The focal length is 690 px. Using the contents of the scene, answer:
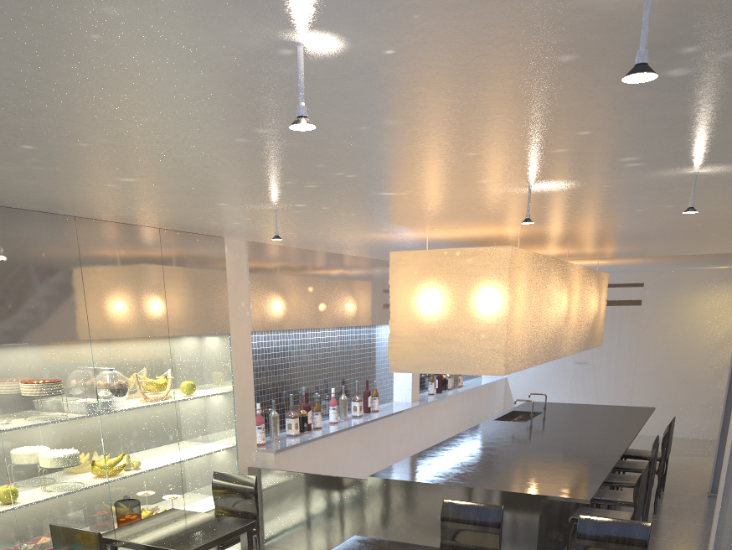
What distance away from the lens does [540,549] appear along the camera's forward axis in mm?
2311

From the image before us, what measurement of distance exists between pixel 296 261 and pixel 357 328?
904 mm

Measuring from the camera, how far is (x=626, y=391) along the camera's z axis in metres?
5.66

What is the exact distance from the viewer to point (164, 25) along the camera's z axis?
0.80 meters

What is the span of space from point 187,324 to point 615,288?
13.6ft

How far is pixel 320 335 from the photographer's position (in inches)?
143

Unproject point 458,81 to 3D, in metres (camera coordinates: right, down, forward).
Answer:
(0.11, -0.21, 0.99)

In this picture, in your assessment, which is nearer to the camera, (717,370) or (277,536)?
(277,536)

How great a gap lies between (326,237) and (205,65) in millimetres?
1905

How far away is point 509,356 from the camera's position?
2.52 metres

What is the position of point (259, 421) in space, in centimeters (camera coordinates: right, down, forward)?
(-45, 58, 294)

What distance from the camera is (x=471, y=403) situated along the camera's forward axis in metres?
5.23

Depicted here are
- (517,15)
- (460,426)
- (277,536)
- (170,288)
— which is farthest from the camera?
(460,426)

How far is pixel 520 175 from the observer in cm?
161

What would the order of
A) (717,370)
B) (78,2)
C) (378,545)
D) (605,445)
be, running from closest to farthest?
(78,2)
(378,545)
(605,445)
(717,370)

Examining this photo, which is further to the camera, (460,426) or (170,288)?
(460,426)

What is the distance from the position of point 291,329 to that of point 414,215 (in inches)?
43.3

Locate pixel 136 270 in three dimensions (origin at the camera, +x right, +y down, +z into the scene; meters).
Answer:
(-0.72, -0.01, 2.33)

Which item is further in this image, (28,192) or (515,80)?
(28,192)

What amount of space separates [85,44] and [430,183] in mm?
948

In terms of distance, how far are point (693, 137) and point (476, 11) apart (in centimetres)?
67

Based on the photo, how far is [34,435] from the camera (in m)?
1.89

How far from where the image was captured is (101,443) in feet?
6.88
